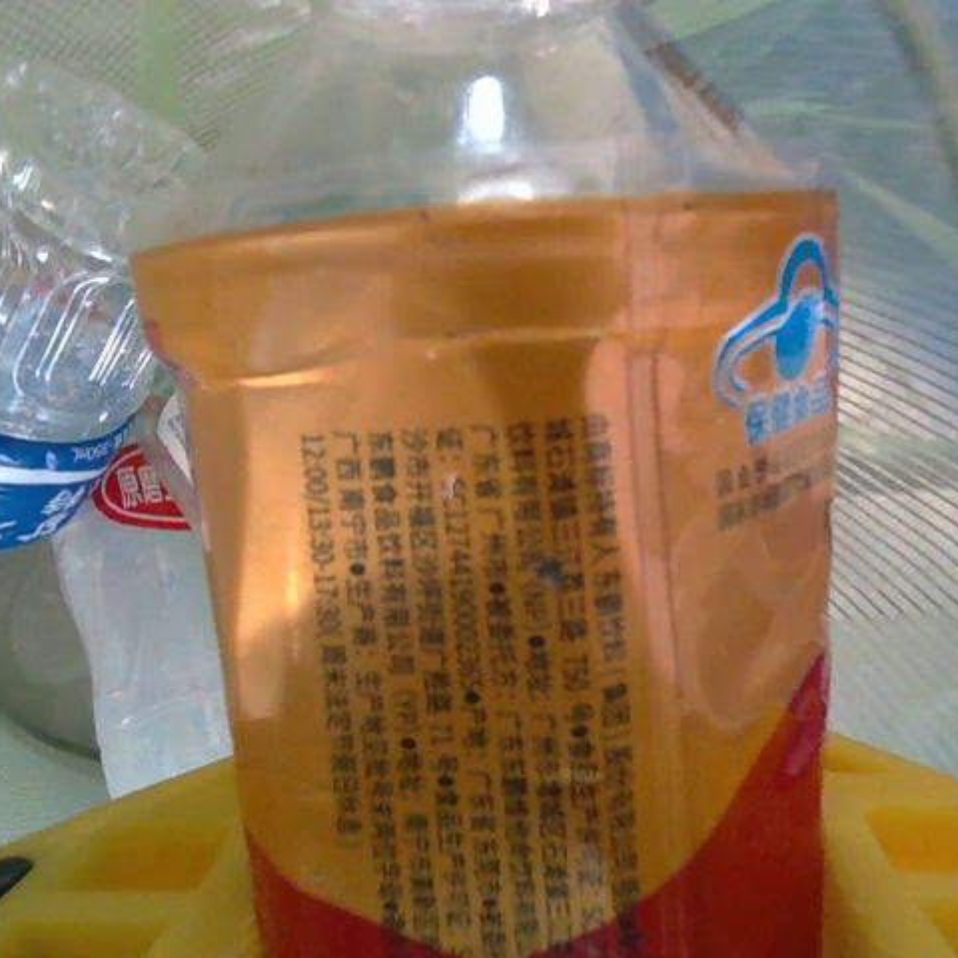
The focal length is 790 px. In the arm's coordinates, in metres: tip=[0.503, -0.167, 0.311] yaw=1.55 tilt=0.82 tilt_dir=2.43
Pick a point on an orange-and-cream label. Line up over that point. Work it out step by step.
Orange-and-cream label: pixel (511, 448)
Going straight down, the gripper lands at: (213, 665)
Gap right in the picture ≈ -0.029 m, after correcting for the viewing angle (in raw pixels, the point is right of the landing spot)
Gap up in the picture ≈ 0.030 m
Picture right, in the arm's axes = (cos(yaw), sin(yaw)) = (cos(1.55), sin(1.55)) = (0.021, 1.000)
Picture up, in the arm's axes = (-sin(yaw), cos(yaw)) = (-1.000, 0.021)
Move = gap right × picture right + gap up × picture up = -0.029 × (0.021, 1.000) + 0.030 × (-1.000, 0.021) = (-0.031, -0.028) m
Goal = tip + move = (0.503, -0.167) + (-0.031, -0.028) = (0.472, -0.195) m
Distance to move = √((-0.031)² + (-0.028)²) = 0.042 m
Lined up already (within 0.02 m)? 0.042 ≥ 0.02, so no
